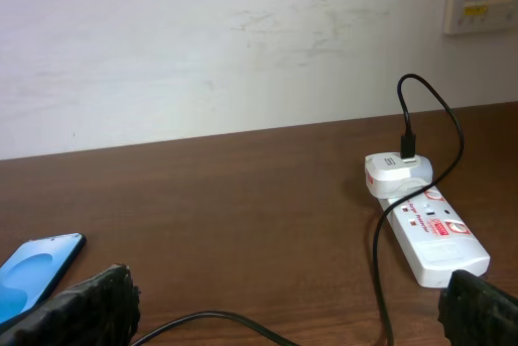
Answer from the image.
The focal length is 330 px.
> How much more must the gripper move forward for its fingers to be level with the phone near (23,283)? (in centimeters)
17.0 centimeters
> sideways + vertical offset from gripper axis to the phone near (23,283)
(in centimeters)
left: 26.8 centimeters / down: 17.1 centimeters
